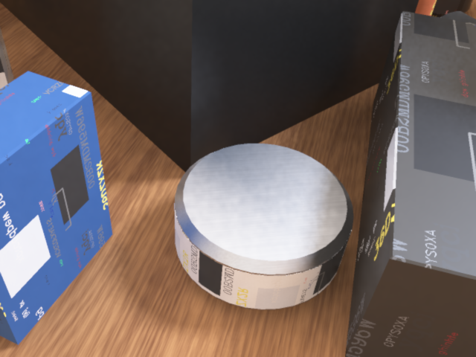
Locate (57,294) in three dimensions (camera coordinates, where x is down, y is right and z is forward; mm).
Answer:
(52, -81, 223)

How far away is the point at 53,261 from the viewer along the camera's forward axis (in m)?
0.21

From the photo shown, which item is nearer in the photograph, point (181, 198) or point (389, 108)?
point (181, 198)

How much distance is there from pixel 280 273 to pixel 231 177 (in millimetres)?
57

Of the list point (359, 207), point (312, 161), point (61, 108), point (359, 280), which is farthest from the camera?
point (359, 207)

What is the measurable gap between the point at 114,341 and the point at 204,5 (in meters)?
0.15

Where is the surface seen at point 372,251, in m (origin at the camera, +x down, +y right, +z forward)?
(0.030, 0.056, 0.205)

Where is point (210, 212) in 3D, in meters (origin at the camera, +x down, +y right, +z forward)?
(0.015, -0.012, 0.223)

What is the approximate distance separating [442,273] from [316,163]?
0.330 feet

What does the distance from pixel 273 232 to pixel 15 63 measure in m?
0.26

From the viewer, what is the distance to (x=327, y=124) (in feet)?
1.11

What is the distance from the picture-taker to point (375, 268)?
7.47 inches

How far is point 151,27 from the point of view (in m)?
0.26

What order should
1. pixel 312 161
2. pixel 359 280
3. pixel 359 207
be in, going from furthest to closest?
1. pixel 359 207
2. pixel 312 161
3. pixel 359 280

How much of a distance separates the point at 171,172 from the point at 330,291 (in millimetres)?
114

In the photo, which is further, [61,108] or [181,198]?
[181,198]

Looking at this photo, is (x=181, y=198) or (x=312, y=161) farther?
(x=312, y=161)

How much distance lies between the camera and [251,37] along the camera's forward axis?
257mm

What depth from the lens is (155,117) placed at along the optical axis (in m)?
0.29

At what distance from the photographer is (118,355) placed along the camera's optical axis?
20.8 cm

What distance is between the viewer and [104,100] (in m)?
0.34

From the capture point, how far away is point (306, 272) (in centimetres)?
21.0

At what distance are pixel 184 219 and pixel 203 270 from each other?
0.02 metres
